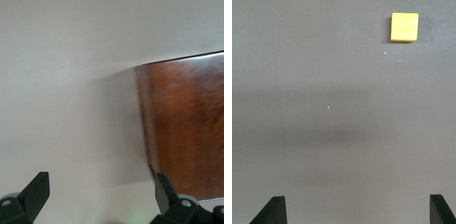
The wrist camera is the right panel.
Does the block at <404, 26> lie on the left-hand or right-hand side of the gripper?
Right.
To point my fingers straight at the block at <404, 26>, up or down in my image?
Up.
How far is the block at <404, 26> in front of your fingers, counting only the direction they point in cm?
Roughly 32.2 centimeters.
